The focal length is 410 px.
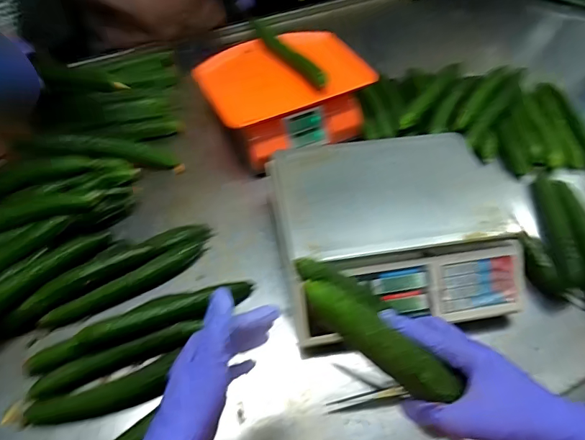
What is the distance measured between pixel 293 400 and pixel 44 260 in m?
0.41

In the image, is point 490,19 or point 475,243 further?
point 490,19

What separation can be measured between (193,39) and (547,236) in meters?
0.87

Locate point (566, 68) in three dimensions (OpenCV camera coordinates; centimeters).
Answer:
(80.8, -44.5, 120.4)

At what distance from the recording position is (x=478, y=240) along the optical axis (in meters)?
0.56

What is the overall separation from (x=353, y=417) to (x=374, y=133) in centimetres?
52.8

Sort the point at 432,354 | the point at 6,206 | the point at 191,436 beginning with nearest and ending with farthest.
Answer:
the point at 191,436, the point at 432,354, the point at 6,206

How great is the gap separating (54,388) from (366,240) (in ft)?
1.49

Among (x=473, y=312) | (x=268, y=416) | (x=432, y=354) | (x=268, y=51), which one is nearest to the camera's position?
(x=432, y=354)

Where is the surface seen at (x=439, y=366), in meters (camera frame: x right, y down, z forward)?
(0.121, 0.121, 0.338)

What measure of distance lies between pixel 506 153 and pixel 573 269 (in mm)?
272

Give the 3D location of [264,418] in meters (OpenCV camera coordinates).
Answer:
(-0.036, 0.255, 0.524)

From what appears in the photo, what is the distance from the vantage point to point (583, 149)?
2.613ft

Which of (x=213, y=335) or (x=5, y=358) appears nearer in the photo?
(x=213, y=335)

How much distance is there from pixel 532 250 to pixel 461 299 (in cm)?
16.5

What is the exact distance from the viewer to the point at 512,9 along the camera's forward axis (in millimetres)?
1260

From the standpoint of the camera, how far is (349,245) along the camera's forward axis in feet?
1.85

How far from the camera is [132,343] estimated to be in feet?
1.81

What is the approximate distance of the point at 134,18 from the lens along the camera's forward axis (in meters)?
0.89

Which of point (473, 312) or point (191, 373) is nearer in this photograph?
point (191, 373)

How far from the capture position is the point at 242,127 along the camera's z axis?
71.6cm

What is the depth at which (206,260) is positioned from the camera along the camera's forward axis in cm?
67.5

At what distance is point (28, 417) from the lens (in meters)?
0.52
